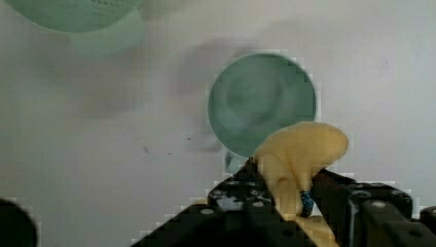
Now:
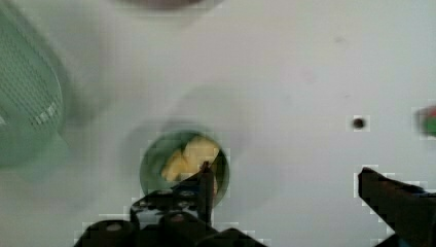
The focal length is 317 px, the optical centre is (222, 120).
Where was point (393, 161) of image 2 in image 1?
out of view
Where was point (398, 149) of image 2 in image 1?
out of view
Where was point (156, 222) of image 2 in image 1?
on the gripper
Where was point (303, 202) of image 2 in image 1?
out of view
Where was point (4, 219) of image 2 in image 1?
out of view
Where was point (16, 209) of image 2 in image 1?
out of view
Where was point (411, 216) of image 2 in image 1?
on the gripper
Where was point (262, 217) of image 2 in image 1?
out of view
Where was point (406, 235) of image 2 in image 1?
on the gripper
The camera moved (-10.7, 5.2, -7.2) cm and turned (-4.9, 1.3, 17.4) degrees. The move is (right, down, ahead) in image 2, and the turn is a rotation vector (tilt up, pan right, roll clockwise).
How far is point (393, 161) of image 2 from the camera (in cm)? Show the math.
Match in image 1: out of view, so can't triangulate
Depth by eye ≈ 45.4 cm
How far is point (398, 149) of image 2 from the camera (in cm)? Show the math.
Match in image 1: out of view, so can't triangulate
Depth by eye ≈ 45.5 cm
